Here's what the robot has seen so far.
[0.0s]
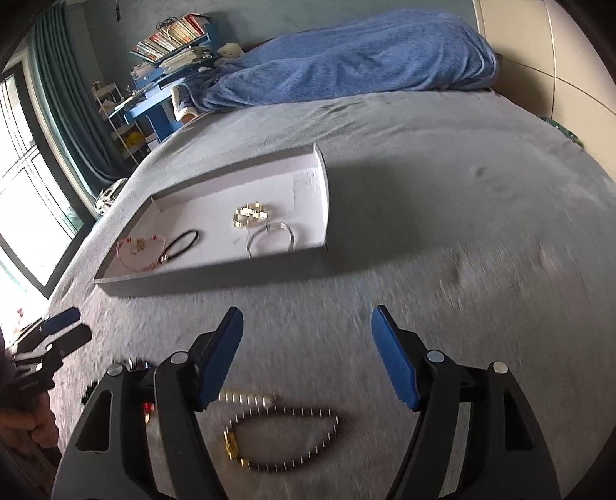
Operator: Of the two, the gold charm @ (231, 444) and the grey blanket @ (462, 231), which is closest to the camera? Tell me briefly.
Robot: The gold charm, it seems.
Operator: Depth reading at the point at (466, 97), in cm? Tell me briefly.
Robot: The point at (466, 97) sits about 51.3 cm away.
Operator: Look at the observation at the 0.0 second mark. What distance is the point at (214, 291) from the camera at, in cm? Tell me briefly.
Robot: Its depth is about 20.5 cm.
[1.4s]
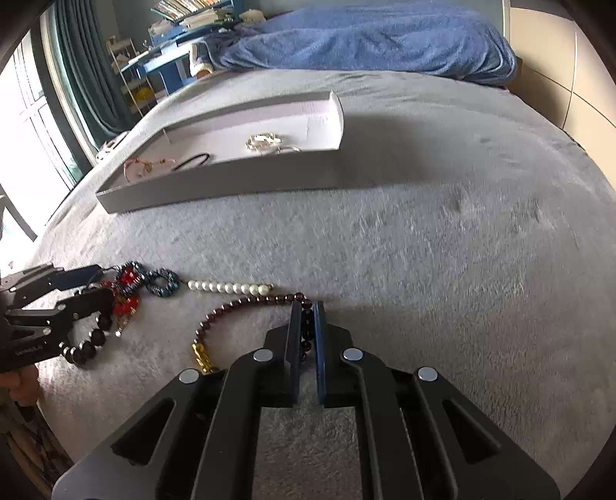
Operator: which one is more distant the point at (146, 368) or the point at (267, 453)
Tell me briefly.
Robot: Farther: the point at (146, 368)
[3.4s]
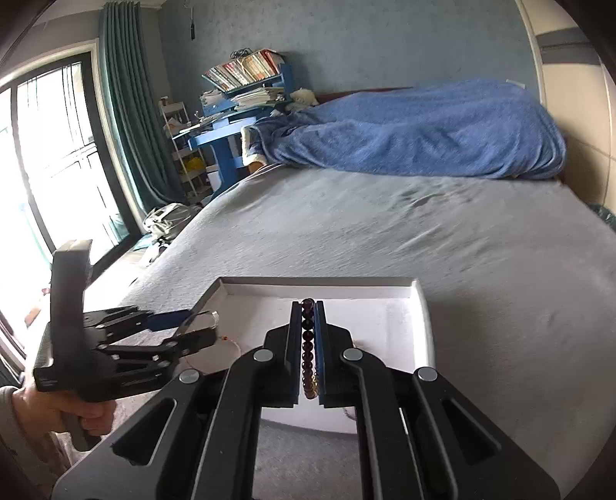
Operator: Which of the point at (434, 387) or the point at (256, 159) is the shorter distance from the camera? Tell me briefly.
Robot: The point at (434, 387), by the look of it.
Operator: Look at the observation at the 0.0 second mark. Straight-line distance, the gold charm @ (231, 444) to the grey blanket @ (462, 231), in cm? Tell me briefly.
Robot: That's roughly 25.1 cm.
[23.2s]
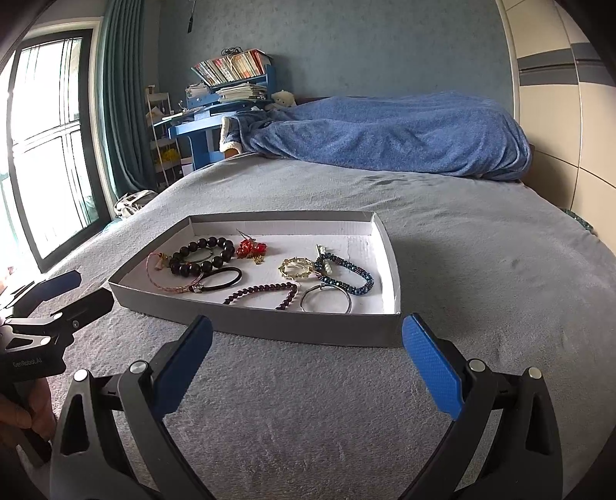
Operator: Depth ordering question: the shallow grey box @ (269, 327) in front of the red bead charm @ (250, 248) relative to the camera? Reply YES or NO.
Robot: YES
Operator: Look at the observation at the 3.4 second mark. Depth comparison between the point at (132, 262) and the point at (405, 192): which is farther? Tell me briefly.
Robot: I think the point at (132, 262).
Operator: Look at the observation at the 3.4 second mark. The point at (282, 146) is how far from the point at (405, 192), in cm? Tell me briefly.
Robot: Just about 59.0 cm.
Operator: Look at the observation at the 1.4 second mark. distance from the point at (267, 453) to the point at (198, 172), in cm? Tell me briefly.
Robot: Close to 20.4 cm.
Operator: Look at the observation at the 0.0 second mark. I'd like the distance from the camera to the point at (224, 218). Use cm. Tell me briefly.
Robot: The camera is 28.2 cm from the point at (224, 218).
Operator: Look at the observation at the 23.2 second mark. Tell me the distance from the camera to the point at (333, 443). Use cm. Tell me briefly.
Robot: Somewhere near 10.6 cm.
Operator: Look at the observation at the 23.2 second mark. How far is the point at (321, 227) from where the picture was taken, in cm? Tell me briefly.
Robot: The camera is 32.8 cm from the point at (321, 227).
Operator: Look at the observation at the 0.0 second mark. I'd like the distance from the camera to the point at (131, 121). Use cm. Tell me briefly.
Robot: Roughly 118.9 cm from the viewpoint.
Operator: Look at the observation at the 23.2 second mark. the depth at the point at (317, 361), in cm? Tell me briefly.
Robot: Its depth is about 16.2 cm.
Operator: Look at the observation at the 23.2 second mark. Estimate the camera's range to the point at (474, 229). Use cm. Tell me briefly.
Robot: Depth: 33.9 cm.
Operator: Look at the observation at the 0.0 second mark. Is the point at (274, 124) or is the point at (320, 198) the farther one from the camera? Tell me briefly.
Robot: It would be the point at (274, 124).
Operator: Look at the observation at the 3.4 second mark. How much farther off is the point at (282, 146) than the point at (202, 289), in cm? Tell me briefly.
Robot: by 54.4 cm
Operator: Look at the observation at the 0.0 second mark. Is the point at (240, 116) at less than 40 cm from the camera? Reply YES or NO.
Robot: NO
